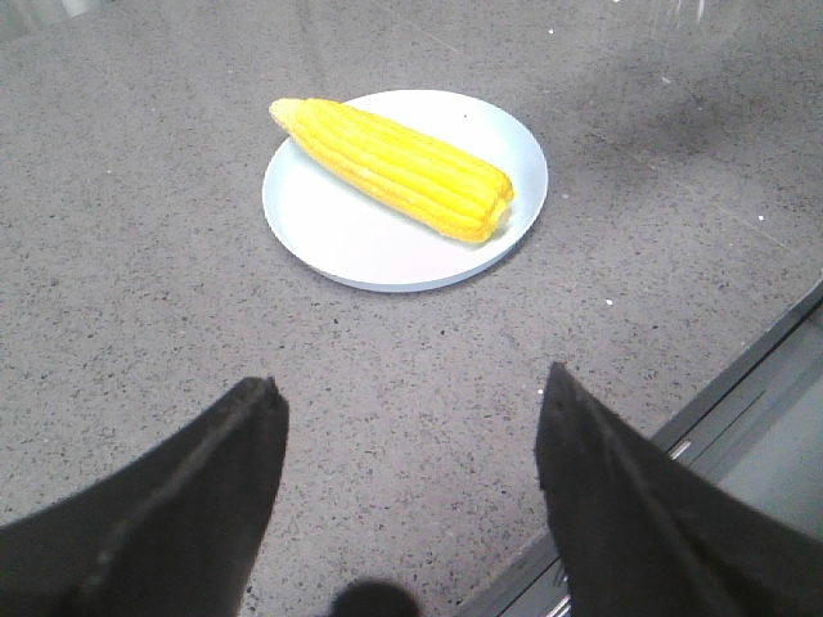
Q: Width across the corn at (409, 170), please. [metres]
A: 0.05 metres
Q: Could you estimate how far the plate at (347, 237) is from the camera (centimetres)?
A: 40 centimetres
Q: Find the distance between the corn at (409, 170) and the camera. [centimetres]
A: 37 centimetres
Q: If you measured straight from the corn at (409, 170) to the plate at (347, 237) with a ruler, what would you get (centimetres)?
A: 6 centimetres
